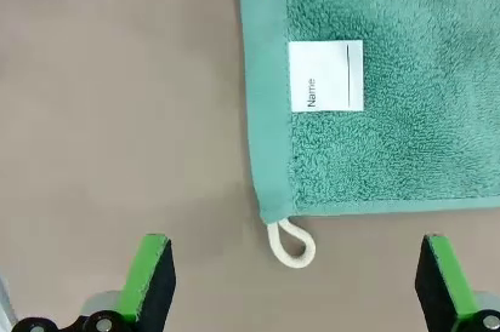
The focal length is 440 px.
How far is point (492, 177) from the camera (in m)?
0.21
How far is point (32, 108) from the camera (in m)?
0.18
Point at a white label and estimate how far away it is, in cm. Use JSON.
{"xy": [324, 76], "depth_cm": 18.6}
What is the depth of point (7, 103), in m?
0.18
